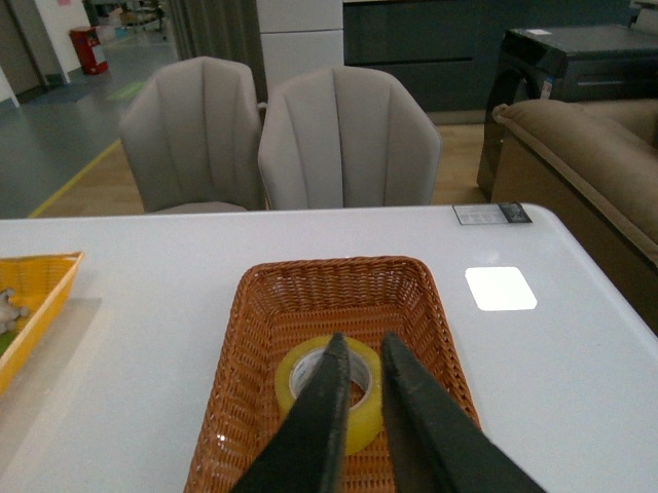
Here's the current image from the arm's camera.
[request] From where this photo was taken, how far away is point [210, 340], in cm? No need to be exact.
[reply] 54 centimeters.
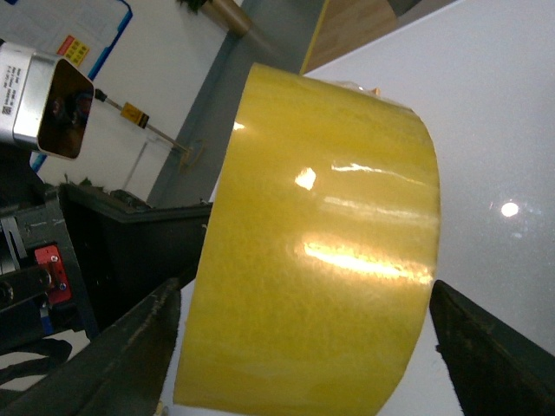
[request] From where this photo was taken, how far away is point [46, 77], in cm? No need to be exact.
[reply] 14 centimeters.
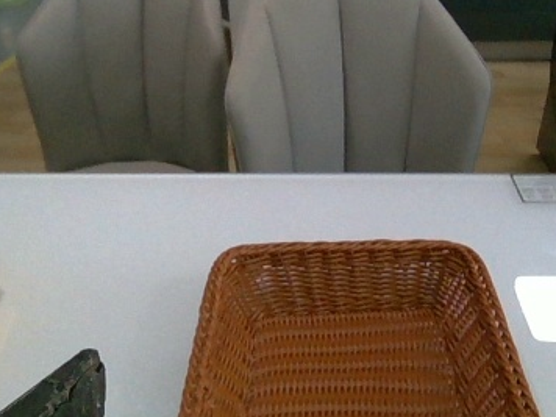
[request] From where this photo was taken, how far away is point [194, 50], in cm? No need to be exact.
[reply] 136 centimeters.
